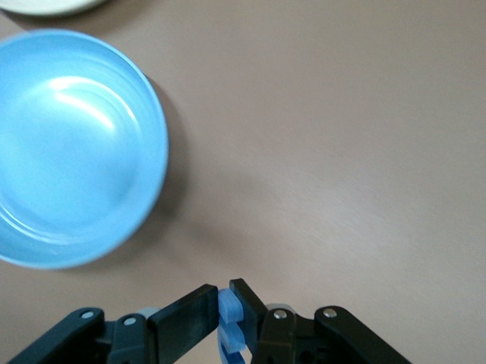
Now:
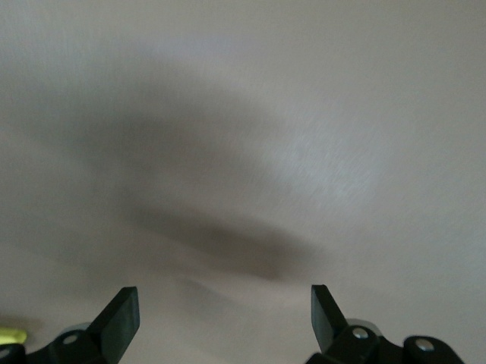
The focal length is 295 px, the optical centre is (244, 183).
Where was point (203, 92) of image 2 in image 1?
[452, 194]
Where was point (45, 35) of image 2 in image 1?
[359, 151]
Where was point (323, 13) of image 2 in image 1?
out of view
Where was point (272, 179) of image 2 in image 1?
out of view
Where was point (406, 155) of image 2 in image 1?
out of view
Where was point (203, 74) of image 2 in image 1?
[453, 182]
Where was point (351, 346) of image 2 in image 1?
on the gripper
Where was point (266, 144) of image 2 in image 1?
out of view
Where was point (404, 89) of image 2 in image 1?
out of view
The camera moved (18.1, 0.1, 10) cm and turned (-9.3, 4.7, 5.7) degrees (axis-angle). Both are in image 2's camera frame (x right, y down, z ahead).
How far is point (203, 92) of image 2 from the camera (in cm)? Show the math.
Match in image 1: (452, 194)
Lens distortion: small
With the camera's turn undone = (452, 194) rotated by (9.3, -4.7, -5.7) degrees = (418, 128)
Shift in x = 418 − 203 = 215 px
Pixels from centre = 418 − 244 = 174 px
Depth = (focal length × move right − pixels from centre × move ahead) / shift = (295 × 18.1 − 174 × 10) / 215 = (5339.5 − 1740) / 215 = 3599.5 / 215 = 16.7 cm
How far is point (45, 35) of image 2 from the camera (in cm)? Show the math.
Match in image 1: (359, 151)
Lens distortion: small
With the camera's turn undone = (359, 151) rotated by (9.3, -4.7, -5.7) degrees = (329, 93)
Shift in x = 329 − 45 = 284 px
Pixels from centre = 329 − 244 = 85 px
Depth = (focal length × move right − pixels from centre × move ahead) / shift = (295 × 18.1 − 85 × 10) / 284 = (5339.5 − 850) / 284 = 4489.5 / 284 = 15.8 cm
